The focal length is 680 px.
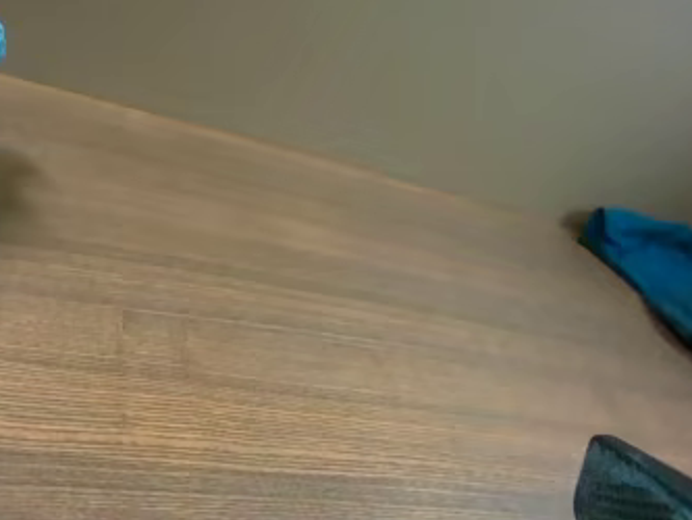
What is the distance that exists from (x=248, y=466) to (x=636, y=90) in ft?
2.008

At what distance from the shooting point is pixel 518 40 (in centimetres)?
66.1

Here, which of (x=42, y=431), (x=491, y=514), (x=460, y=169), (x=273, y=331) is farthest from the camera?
(x=460, y=169)

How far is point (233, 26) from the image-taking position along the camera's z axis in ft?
1.867

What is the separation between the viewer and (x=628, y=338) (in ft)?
2.152

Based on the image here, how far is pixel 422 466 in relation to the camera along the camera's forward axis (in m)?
0.385

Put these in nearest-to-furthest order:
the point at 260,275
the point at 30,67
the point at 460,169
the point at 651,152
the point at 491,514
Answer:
1. the point at 491,514
2. the point at 260,275
3. the point at 30,67
4. the point at 460,169
5. the point at 651,152

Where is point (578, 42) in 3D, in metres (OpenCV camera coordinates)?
(0.224, -0.213, 0.682)

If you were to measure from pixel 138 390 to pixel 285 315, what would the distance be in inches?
5.14

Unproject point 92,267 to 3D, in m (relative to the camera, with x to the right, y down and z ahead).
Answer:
(-0.152, 0.005, 0.389)

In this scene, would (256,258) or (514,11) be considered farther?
(514,11)

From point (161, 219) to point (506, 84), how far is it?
396mm

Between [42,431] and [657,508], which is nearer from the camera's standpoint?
[657,508]

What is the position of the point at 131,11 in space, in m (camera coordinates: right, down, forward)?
(-0.178, -0.207, 0.535)

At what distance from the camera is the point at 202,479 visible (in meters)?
0.307

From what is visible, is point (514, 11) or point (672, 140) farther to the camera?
point (672, 140)

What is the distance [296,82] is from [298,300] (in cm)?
25.3

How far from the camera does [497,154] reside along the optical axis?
751mm

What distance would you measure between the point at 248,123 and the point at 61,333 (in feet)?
1.152

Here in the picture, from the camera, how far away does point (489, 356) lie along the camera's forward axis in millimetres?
513

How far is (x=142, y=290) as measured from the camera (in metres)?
0.393

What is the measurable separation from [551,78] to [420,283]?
0.943 feet

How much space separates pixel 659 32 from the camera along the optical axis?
0.701 m
